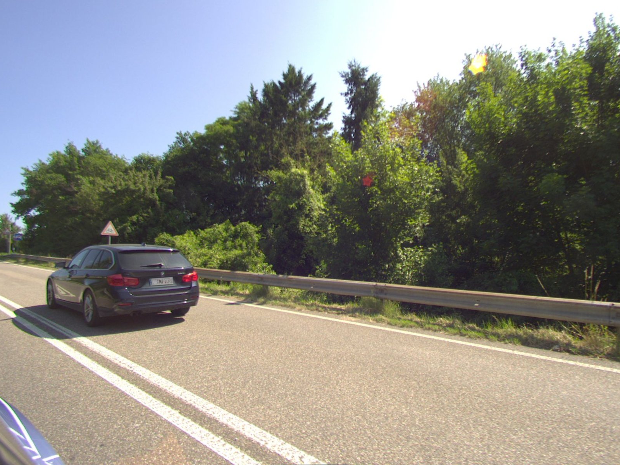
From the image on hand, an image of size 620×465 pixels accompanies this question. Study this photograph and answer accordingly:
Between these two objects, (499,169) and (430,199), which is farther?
(430,199)

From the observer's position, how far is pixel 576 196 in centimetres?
1032

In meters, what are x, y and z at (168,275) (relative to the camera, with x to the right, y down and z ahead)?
(-2.05, 0.61, 5.72)

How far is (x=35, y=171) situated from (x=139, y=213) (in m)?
31.6

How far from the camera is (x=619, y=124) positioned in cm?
966

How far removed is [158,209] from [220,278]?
28.9 metres

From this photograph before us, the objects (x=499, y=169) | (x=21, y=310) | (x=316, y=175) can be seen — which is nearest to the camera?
(x=21, y=310)

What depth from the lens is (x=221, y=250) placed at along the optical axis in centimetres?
2265

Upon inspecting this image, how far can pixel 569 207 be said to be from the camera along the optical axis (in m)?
10.4

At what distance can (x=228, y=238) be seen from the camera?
2474cm

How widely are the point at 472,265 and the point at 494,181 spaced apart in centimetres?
408

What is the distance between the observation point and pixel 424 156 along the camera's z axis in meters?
11.9

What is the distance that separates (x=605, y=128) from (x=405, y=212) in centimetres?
580

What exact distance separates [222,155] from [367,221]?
106 ft

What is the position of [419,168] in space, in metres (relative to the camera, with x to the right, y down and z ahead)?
(3.60, -2.02, 12.49)

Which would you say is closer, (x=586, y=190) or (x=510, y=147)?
(x=586, y=190)

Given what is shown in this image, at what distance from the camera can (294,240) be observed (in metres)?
20.5

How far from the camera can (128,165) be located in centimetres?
4272

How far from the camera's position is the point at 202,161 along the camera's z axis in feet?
130

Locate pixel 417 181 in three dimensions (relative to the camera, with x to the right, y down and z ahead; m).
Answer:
(3.55, -1.61, 12.53)

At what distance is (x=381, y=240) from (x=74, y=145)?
147ft

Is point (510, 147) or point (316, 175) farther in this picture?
point (316, 175)

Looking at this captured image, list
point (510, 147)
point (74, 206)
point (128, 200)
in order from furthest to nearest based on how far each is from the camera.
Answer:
point (74, 206), point (128, 200), point (510, 147)
